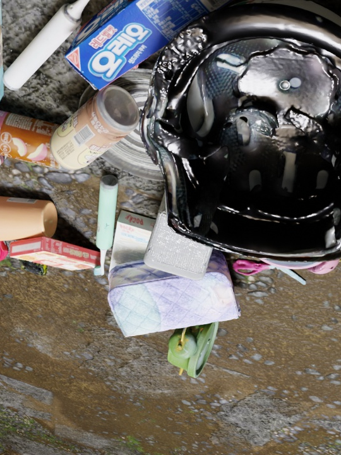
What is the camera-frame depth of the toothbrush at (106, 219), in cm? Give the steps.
Edge pixels: (110, 174), (101, 275)
Real size across the view: about 15.6 cm
Apparent size = sqrt((110 - 101)^2 + (275 - 174)^2) = 101 px
Focal length: about 580 px
Distance from the camera = focal length * real size / apparent size = 580 * 15.6 / 101 = 89.6 cm
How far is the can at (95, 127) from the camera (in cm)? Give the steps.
Edge pixels: (54, 158), (133, 98)
Real size across the view: about 11.7 cm
Apparent size = sqrt((133 - 54)^2 + (158 - 98)^2) = 99 px
Distance from the camera = focal length * real size / apparent size = 580 * 11.7 / 99 = 68.5 cm
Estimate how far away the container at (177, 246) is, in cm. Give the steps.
Edge pixels: (166, 197), (145, 263)
Real size across the view: about 9.5 cm
Apparent size = sqrt((166 - 145)^2 + (263 - 197)^2) = 69 px
Distance from the camera = focal length * real size / apparent size = 580 * 9.5 / 69 = 79.9 cm
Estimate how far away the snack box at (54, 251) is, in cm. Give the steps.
Edge pixels: (10, 243), (99, 262)
Real size across the view: about 14.9 cm
Apparent size = sqrt((99 - 10)^2 + (262 - 243)^2) = 91 px
Distance from the camera = focal length * real size / apparent size = 580 * 14.9 / 91 = 95.0 cm
